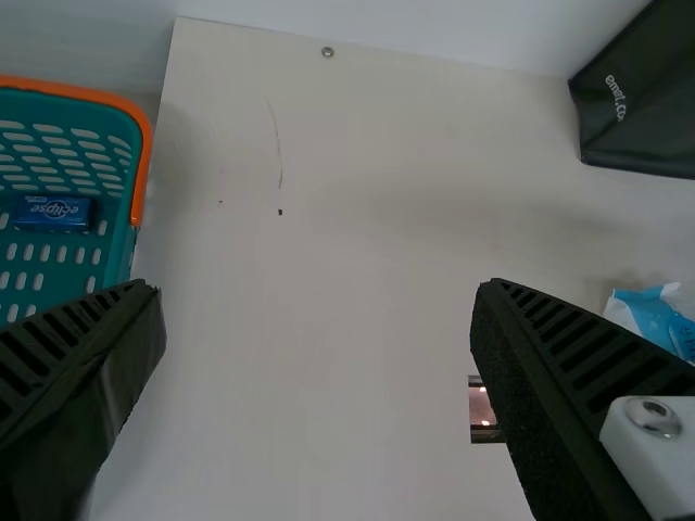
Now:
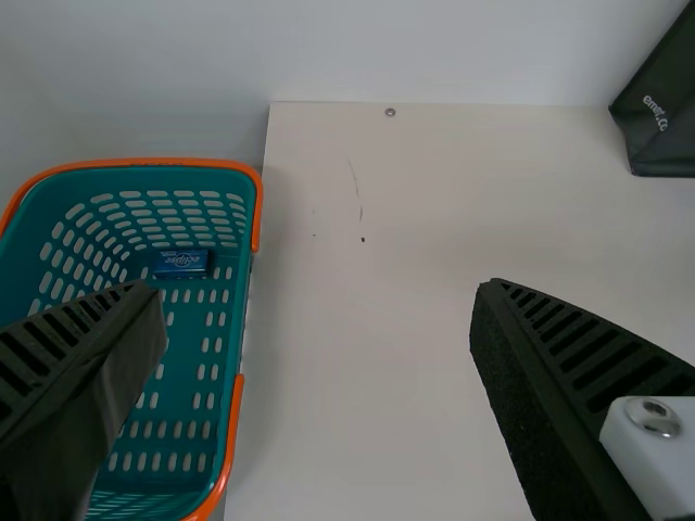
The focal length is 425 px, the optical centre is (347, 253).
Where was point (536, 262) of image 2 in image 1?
[473, 252]
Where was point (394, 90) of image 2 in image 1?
[335, 25]
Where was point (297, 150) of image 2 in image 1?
[206, 87]
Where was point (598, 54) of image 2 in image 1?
[570, 18]
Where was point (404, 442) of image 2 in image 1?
[308, 455]
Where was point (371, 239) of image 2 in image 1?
[291, 207]
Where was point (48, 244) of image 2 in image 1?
out of view
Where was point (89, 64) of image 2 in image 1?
out of view
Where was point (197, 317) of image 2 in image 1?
[75, 281]
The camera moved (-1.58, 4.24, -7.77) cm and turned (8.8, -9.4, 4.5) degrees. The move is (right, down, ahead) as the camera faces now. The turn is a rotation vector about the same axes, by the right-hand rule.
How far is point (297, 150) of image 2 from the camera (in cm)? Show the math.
In image 1: (206, 87)
Lens distortion: small
Corrected for the turn = (206, 87) rotated by (-8.8, 9.4, -4.5) degrees = (275, 171)
Disparity in x = 275 − 297 = -22 px
Pixels from centre = 275 − 347 = -72 px
Depth = (focal length × move right − pixels from centre × move ahead) / disparity = (425 × (-1.58) − (-72) × (-7.77)) / (-22) = (-671.5 − 559.44) / (-22) = -1230.94 / (-22) = 56.0 cm
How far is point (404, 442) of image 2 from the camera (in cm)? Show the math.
In image 1: (308, 455)
Lens distortion: small
Corrected for the turn = (308, 455) rotated by (-8.8, 9.4, -4.5) degrees = (398, 542)
Disparity in y = 542 − 442 = 100 px
Pixels from centre = 542 − 253 = 289 px
Depth = (focal length × move down − pixels from centre × move ahead) / disparity = (425 × 4.24 − 289 × (-7.77)) / 100 = (1802 − (-2245.53)) / 100 = 4047.53 / 100 = 40.5 cm
